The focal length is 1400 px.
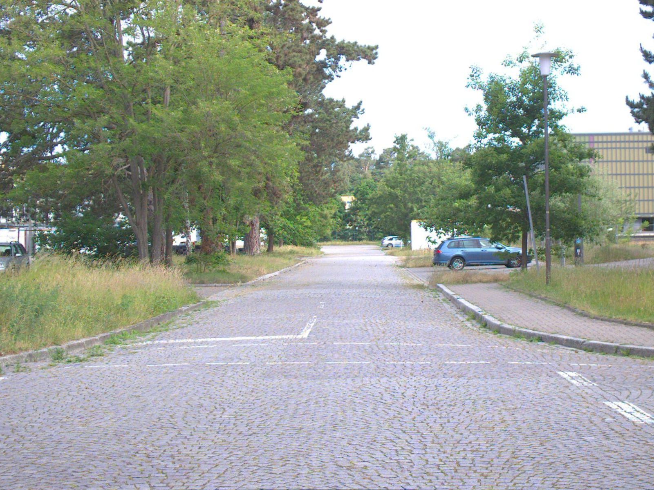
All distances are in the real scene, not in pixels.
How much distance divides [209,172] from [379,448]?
37.8 meters

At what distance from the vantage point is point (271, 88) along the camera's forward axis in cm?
4474

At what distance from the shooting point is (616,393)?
13.0 m

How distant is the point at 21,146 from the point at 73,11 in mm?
13152

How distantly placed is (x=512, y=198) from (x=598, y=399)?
28.9 m

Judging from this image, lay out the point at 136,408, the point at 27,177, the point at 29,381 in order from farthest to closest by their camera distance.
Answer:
the point at 27,177, the point at 29,381, the point at 136,408

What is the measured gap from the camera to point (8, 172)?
52822 millimetres

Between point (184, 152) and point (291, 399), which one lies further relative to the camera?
point (184, 152)

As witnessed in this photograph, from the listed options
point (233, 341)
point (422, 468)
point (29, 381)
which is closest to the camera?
point (422, 468)

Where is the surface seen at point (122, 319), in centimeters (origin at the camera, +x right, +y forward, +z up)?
(-336, 2298, -122)

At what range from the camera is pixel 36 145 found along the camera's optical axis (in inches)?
2098

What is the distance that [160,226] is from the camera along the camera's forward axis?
48.9 metres

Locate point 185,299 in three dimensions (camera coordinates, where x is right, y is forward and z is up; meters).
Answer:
(-3.05, 30.17, -1.16)

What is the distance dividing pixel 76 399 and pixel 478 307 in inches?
656

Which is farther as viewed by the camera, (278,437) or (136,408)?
(136,408)

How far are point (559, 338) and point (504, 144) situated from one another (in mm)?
22267

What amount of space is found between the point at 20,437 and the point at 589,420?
4.36 meters

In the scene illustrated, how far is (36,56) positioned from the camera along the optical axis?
48215 mm

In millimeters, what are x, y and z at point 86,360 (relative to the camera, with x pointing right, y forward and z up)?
(-2989, 17461, -1434)

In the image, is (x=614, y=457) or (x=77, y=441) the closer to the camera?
(x=614, y=457)

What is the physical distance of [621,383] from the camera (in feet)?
45.9

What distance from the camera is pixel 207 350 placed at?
18377mm

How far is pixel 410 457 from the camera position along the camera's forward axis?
9.19m
